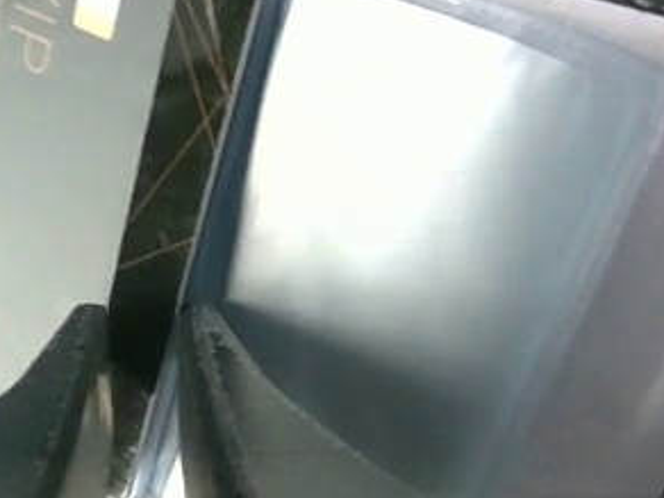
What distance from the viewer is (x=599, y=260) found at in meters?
0.117

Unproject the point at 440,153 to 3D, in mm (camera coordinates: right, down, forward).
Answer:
(12, -12, 122)

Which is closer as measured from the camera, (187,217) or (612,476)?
(612,476)

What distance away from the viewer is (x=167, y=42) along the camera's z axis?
138 millimetres

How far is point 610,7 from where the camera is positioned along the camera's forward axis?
0.365ft

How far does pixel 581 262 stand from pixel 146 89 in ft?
0.210

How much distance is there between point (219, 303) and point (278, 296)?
0.034 feet

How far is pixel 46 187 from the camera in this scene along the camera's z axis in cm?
15.5

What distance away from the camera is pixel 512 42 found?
0.116 meters

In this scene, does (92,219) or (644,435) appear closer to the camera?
(644,435)

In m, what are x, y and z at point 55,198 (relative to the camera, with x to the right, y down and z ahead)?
(-0.045, -0.008, 0.154)

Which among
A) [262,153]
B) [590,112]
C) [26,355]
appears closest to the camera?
[590,112]

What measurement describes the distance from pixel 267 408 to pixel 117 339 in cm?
5.9

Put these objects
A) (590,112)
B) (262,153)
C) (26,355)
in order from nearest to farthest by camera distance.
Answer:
(590,112) → (262,153) → (26,355)

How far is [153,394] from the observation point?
0.151 meters

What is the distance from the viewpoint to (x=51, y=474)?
80 mm

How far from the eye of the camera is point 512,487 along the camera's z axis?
0.415 ft

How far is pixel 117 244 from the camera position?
149 mm

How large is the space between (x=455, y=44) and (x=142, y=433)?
7.8cm

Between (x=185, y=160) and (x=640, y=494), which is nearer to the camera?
(x=640, y=494)

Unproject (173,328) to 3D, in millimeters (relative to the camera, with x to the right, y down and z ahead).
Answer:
(-24, 12, 146)

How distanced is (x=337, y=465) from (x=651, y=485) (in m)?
0.048

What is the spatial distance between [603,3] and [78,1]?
76mm
